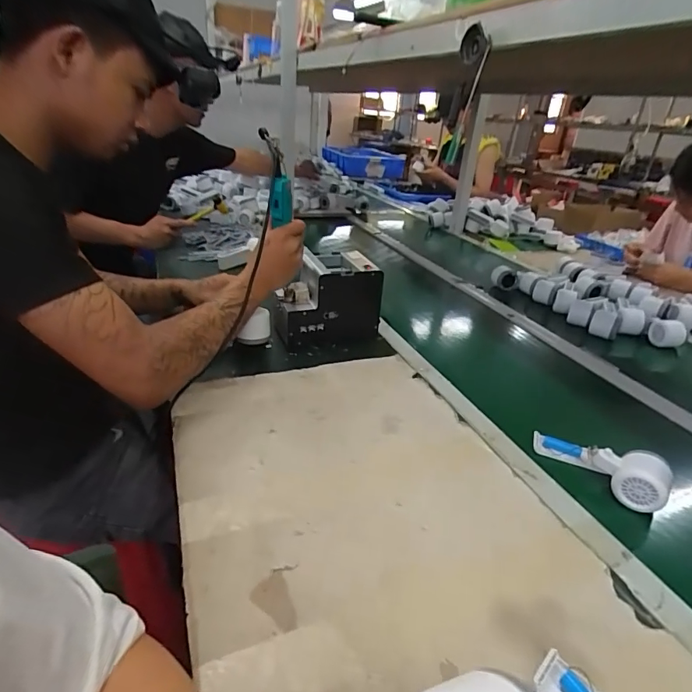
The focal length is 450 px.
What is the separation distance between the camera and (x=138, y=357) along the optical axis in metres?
0.56

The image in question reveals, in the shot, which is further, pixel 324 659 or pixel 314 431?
pixel 314 431

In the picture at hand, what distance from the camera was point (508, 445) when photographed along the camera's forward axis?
625 millimetres

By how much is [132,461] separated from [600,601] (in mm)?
708

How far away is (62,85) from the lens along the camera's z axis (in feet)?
1.93

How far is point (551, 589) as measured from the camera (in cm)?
45.1

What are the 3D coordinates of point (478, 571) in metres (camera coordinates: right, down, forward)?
(0.136, 0.232, 0.462)

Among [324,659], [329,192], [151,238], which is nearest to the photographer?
[324,659]

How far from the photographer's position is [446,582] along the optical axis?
17.56 inches

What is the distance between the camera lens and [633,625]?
417 mm

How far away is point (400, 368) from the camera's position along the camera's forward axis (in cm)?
80.7

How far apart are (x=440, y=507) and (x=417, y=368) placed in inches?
12.34

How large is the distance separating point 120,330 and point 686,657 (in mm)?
666

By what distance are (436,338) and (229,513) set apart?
3.110 ft

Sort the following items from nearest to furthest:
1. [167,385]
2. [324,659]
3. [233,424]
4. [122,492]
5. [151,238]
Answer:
[324,659] → [167,385] → [233,424] → [122,492] → [151,238]

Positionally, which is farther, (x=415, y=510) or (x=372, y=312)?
(x=372, y=312)

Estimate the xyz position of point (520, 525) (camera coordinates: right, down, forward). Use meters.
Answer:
(0.201, 0.206, 0.517)

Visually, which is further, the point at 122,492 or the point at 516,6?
the point at 122,492

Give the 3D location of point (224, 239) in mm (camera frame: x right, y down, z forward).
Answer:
(-388, -341, 1441)

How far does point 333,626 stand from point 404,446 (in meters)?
0.28

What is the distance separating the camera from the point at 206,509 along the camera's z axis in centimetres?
49.9

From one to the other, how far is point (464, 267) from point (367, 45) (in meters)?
1.14

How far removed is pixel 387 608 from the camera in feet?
1.36
